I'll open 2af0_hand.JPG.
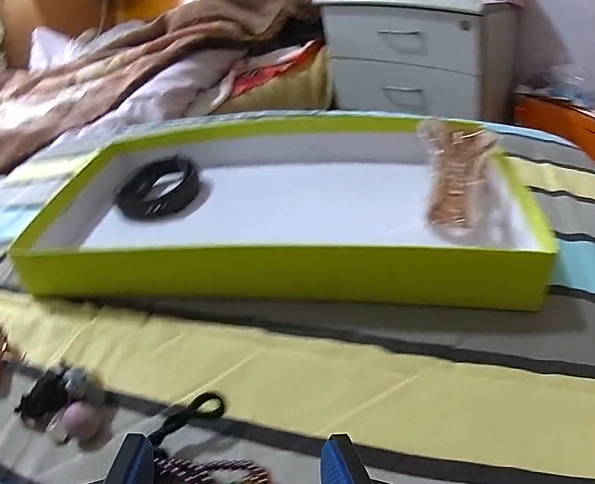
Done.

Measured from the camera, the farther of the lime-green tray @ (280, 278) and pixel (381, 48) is pixel (381, 48).
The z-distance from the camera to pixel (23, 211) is 32.5 centimetres.
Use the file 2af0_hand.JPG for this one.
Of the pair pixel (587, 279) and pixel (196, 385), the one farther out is pixel (587, 279).
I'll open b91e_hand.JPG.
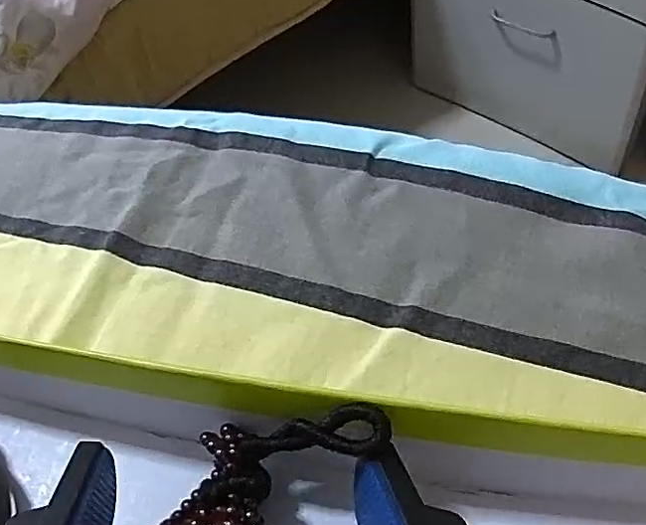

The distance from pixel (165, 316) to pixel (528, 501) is 10.8 centimetres.
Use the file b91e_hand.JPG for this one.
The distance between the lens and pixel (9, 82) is 46.5 centimetres.
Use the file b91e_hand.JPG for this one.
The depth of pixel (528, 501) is 12.6 centimetres.
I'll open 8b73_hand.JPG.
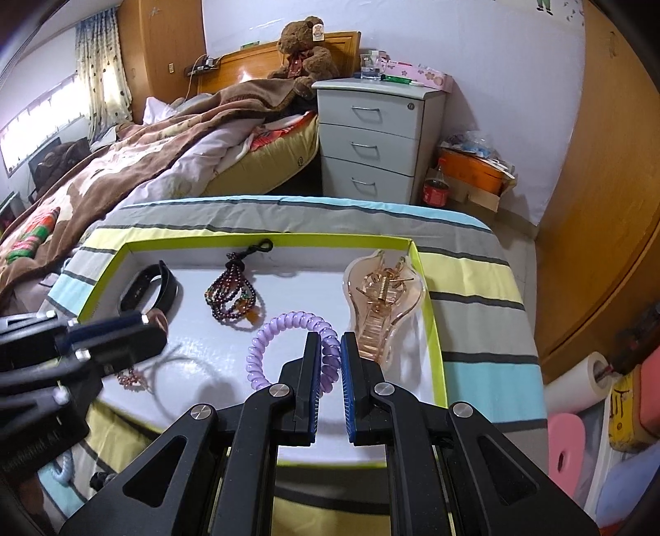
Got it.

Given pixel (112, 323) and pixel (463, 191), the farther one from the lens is pixel (463, 191).
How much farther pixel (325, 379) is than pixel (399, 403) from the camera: 4.8 centimetres.
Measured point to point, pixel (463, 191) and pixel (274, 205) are 89.2 centimetres apart.
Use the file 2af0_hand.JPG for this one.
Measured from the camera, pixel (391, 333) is 17.6 centimetres away.
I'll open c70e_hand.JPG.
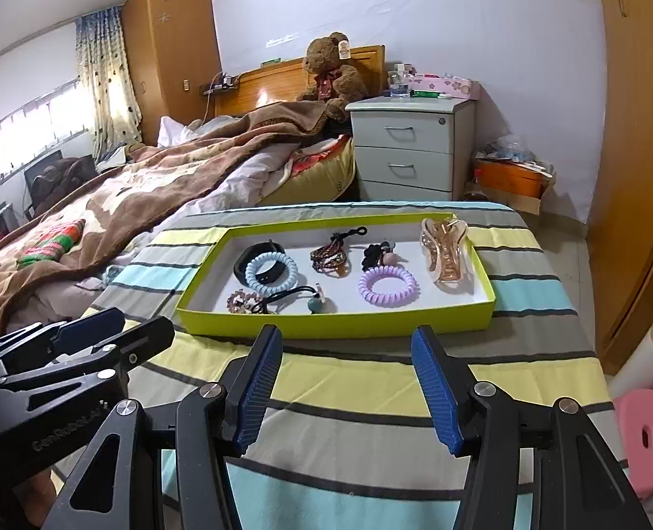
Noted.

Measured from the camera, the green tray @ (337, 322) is 22.5 centimetres away.
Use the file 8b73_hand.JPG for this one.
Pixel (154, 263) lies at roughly 21.3 centimetres from the camera.
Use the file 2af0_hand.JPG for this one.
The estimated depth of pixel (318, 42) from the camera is 108.9 centimetres.
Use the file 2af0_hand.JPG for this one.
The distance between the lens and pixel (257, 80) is 97.7 centimetres.
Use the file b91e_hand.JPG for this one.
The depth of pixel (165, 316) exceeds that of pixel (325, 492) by 3.5 centimetres.
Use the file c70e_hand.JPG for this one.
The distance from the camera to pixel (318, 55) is 105.6 centimetres.
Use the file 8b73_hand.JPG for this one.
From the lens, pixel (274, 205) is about 27.4 centimetres away.
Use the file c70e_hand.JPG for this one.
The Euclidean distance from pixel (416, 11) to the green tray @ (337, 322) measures 149.4 centimetres.
